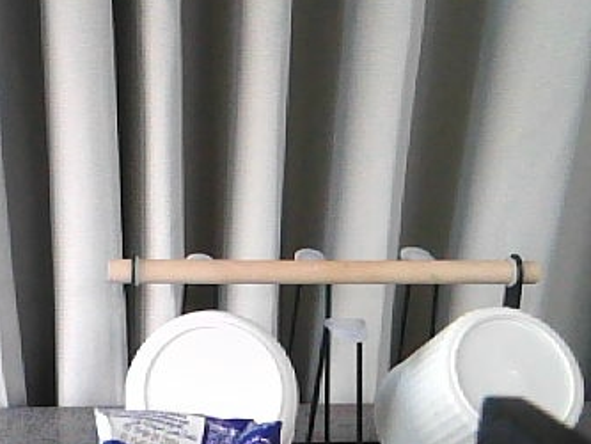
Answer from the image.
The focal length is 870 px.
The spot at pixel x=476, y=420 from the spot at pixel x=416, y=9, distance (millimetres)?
278 mm

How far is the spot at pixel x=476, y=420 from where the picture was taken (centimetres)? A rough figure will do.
43 cm

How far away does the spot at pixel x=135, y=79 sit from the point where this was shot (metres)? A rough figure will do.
0.59 m

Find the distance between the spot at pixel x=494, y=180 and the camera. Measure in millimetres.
648 mm

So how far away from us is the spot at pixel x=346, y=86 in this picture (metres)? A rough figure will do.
0.61 m

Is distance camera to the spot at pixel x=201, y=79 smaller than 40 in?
yep

